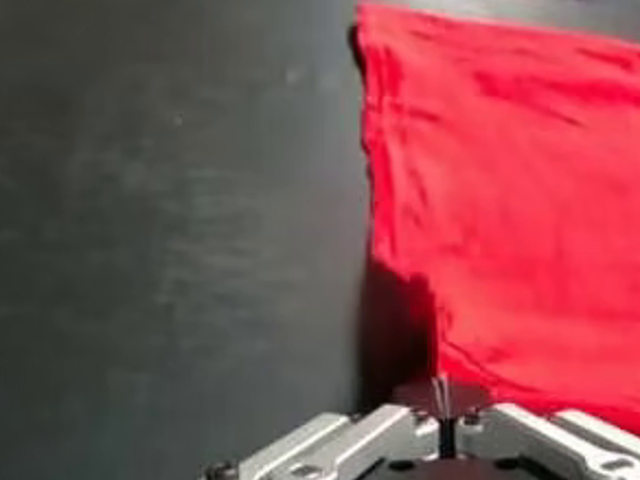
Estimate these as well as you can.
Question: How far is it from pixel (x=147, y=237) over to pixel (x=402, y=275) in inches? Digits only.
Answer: 4.3

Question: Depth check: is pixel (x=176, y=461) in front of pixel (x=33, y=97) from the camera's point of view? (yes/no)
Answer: yes

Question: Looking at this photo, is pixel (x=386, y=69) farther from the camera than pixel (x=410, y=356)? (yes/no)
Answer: yes

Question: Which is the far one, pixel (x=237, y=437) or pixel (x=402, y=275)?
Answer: pixel (x=402, y=275)

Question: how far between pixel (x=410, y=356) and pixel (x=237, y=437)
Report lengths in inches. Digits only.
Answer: 2.9

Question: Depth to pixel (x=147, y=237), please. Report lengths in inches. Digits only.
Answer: 12.5

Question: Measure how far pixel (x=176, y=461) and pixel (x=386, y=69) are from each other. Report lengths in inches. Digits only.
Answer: 11.8

